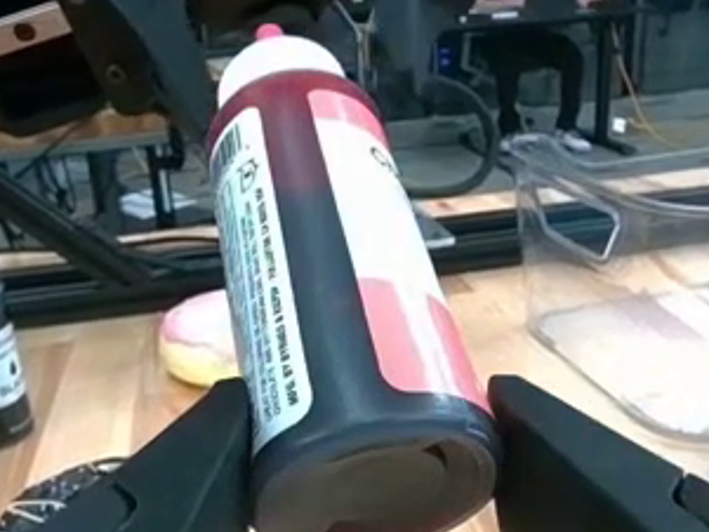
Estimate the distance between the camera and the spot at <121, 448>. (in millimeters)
351 millimetres
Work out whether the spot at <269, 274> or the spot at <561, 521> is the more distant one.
The spot at <269, 274>
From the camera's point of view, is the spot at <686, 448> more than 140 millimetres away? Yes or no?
Yes
